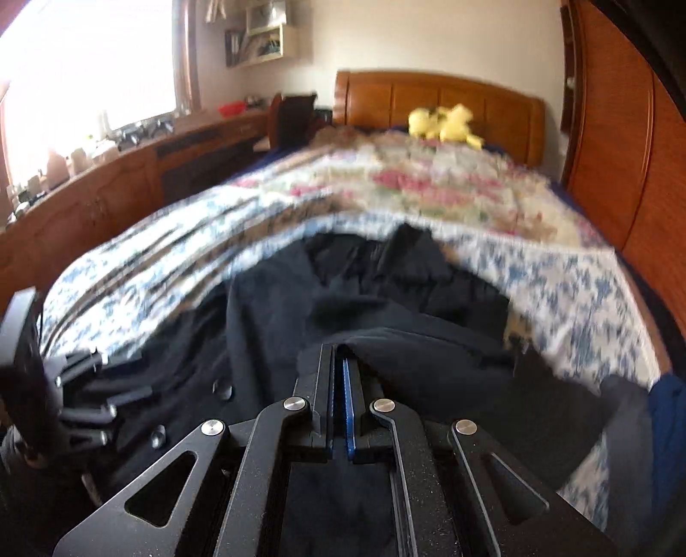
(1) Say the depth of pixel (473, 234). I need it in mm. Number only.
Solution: 549
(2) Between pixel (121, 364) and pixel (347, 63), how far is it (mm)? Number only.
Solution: 2087
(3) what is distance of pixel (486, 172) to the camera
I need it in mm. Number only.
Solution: 1032
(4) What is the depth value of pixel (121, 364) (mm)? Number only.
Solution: 262
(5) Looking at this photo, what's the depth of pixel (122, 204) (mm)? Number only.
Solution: 879
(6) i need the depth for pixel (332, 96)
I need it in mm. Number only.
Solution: 1607
